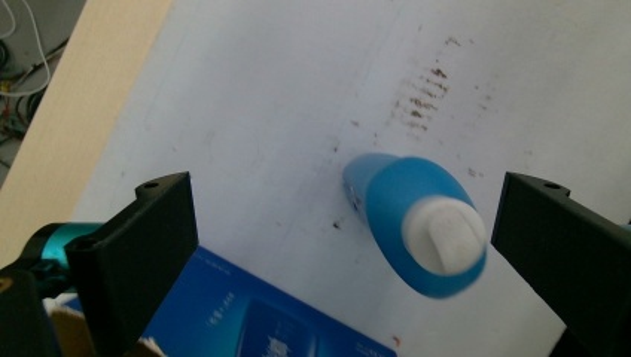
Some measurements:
(1) Of pixel (478, 185) and the blue bottle, which is a longer way from the camera? It may not be in the frame, in which case answer 'None'.
Solution: Pixel (478, 185)
(2) the depth at pixel (335, 243)?
Solution: 0.33 meters
